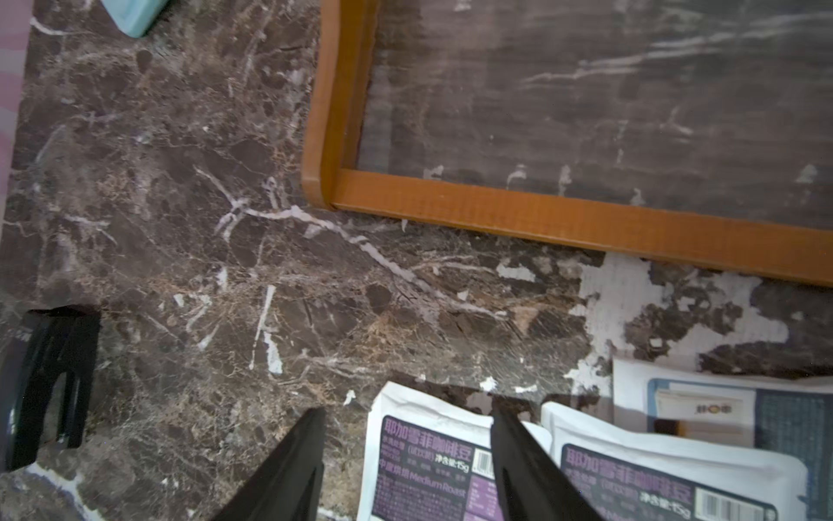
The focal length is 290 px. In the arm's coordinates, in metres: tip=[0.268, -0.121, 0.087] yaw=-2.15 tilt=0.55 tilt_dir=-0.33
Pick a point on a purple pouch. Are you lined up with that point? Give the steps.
Purple pouch: pixel (424, 473)
Spot straight below the gripper: (427, 359)
Offset right in the image: about -0.002 m
Offset up in the image: about -0.056 m
Image right, in the arm's axes = (cos(yaw), sin(yaw)) = (cos(-2.15), sin(-2.15)) = (-0.547, -0.837)
Image up, in the arm's axes = (-sin(yaw), cos(yaw)) = (0.837, -0.547)
Move = offset right * image right + offset up * image up = -0.002 * (-0.547, -0.837) + (-0.056) * (0.837, -0.547) = (-0.046, 0.032) m
Goal = tip + move = (0.268, -0.121) + (-0.046, 0.032) = (0.222, -0.089) m
Length of the move = sqrt((-0.046)^2 + 0.032^2) = 0.056 m
Lined up (within 0.02 m)? 0.056 >= 0.02, so no
